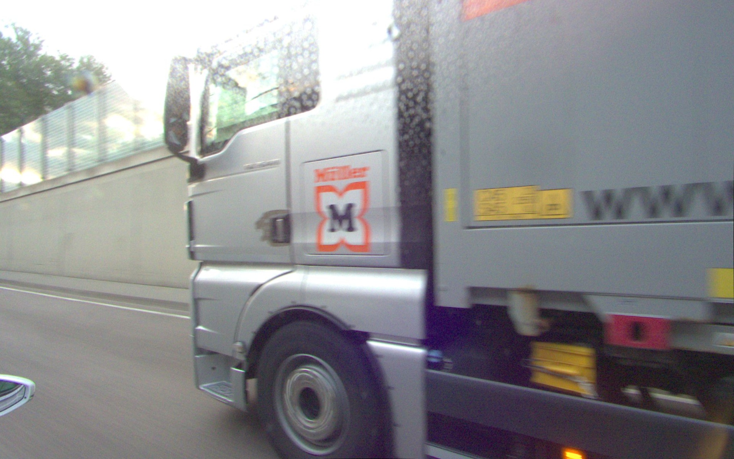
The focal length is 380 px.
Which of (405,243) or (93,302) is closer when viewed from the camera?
(405,243)

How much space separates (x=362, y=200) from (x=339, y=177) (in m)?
0.20

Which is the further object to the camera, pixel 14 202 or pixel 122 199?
pixel 14 202

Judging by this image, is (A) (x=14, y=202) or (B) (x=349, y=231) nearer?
(B) (x=349, y=231)

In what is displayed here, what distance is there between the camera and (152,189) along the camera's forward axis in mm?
11382

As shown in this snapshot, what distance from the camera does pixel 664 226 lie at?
1.36 metres

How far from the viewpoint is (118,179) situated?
12.5m

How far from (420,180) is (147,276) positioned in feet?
38.5

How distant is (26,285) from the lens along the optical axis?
39.6 feet

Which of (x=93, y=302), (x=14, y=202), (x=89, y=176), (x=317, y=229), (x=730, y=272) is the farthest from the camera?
(x=14, y=202)

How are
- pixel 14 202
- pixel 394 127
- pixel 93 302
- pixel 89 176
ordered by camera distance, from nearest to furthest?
pixel 394 127 → pixel 93 302 → pixel 89 176 → pixel 14 202

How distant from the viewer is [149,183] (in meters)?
11.5

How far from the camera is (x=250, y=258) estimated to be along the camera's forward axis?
8.40ft

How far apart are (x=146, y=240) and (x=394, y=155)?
11.7m

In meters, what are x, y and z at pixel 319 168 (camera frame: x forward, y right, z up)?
(2.16, -0.27, 0.37)

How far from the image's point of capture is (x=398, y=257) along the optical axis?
2.05 metres

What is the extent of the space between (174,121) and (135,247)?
10895mm

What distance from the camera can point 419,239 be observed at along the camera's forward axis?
198cm

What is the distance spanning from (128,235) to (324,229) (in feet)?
40.5

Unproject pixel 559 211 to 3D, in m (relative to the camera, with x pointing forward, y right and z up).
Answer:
(1.57, 0.80, 0.10)

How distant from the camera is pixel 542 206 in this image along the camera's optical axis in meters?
1.52

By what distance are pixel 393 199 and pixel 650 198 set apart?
1134mm

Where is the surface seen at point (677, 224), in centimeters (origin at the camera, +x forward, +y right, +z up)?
(135, 111, 4)
